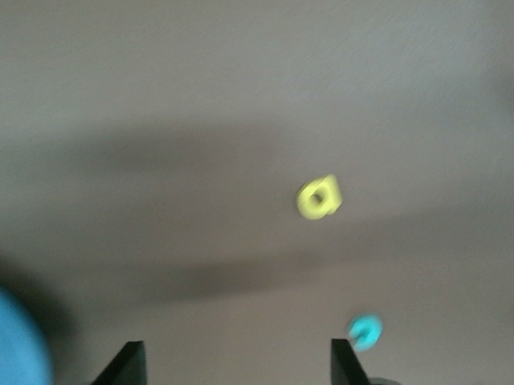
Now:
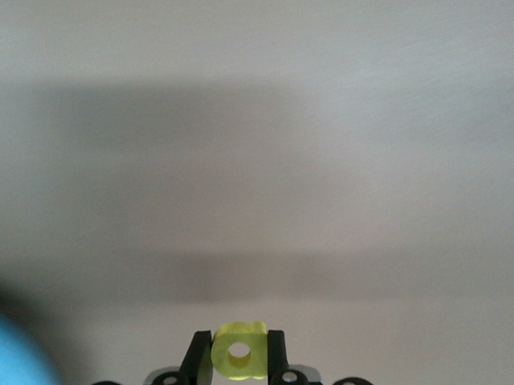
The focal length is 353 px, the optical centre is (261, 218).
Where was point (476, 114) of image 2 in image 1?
[358, 46]
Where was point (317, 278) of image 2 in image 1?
[251, 212]
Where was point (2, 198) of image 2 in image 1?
out of view
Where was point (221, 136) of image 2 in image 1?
[144, 92]
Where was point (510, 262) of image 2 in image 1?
[420, 177]
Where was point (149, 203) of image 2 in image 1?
[92, 160]
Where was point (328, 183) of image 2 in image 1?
[243, 123]
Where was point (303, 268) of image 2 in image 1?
[237, 204]
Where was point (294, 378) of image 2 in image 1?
on the gripper
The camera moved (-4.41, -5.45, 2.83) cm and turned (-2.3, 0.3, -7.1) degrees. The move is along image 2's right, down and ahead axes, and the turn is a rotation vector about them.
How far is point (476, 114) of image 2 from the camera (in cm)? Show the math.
In image 1: (358, 46)
Lens distortion: small
Without the rotation = (358, 46) rotated by (2.3, -0.3, 7.1) degrees = (380, 42)
Disparity in x = 380 - 476 = -96 px
Pixels from centre = 380 - 261 = 119 px
Depth = (focal length * move right - pixels from centre * move ahead) / disparity = (353 * (-4.41) - 119 * 2.83) / (-96) = (-1556.73 - 336.77) / (-96) = -1893.5 / (-96) = 19.7 cm
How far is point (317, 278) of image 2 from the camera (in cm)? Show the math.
In image 1: (251, 212)
Lens distortion: small
Without the rotation = (251, 212) rotated by (2.3, -0.3, 7.1) degrees = (251, 197)
Disparity in y = 197 - 278 = -81 px
Pixels from centre = 197 - 218 = -21 px
Depth = (focal length * move down - pixels from centre * move ahead) / disparity = (353 * (-5.45) - (-21) * 2.83) / (-81) = (-1923.85 - (-59.43)) / (-81) = -1864.42 / (-81) = 23.0 cm
